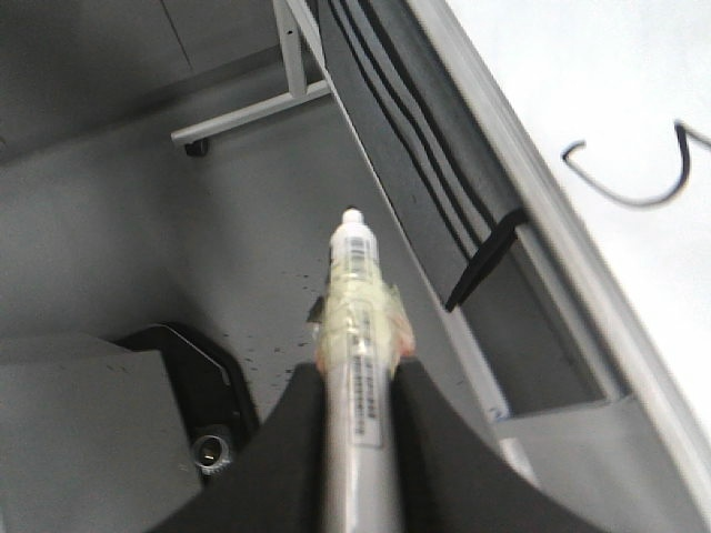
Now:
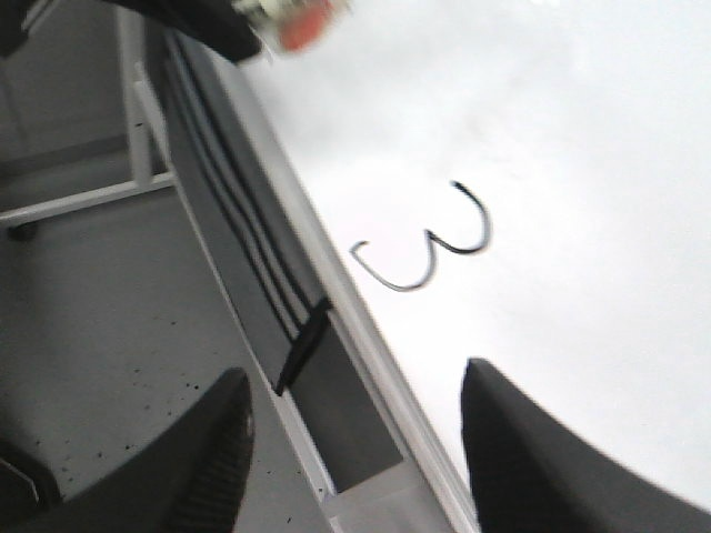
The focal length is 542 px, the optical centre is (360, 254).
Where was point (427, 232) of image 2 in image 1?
[678, 126]
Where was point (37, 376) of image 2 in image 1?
[221, 281]
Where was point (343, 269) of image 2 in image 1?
[550, 177]
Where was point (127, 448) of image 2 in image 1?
[301, 345]
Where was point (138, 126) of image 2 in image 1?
[289, 33]
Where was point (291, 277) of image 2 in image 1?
[468, 187]
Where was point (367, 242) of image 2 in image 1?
[584, 144]
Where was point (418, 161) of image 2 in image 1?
[667, 28]
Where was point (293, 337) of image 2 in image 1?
[470, 253]
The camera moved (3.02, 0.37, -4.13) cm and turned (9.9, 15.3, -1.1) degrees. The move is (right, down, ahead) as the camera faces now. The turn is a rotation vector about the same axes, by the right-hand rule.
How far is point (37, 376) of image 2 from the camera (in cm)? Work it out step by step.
In image 1: (221, 281)
Lens distortion: small
Corrected for the turn = (221, 281) rotated by (-9.9, -15.3, 1.1) degrees = (43, 382)
Disparity in x = 43 - 37 = 6 px, too small to triangulate
Depth ≈ 104.1 cm
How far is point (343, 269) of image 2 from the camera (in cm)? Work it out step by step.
In image 1: (550, 177)
Lens distortion: small
Corrected for the turn = (550, 177) rotated by (-9.9, -15.3, 1.1) degrees = (397, 275)
Disparity in x = 397 - 343 = 54 px
Pixels from centre = 397 - 360 = 37 px
Depth = (focal length * move right - pixels from centre * move ahead) / disparity = (542 * 3.02 - 37 * (-4.13)) / 54 = (1636.84 - (-152.81)) / 54 = 1789.65 / 54 = 33.1 cm
